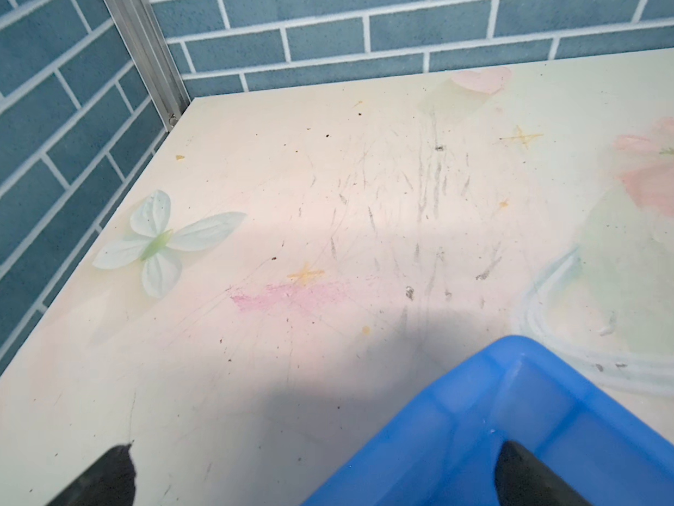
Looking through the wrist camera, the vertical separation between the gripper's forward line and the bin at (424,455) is 0.6 in down.
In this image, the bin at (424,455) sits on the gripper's right.
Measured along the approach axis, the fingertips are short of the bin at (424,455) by 0.4 in.
